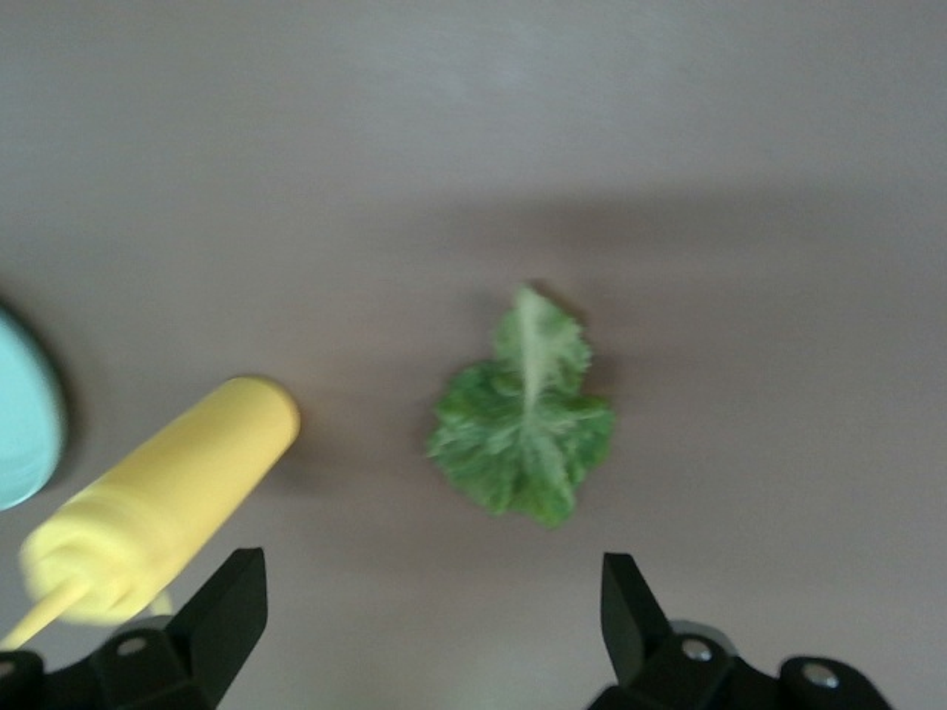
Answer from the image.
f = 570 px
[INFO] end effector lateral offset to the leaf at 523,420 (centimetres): right: 4
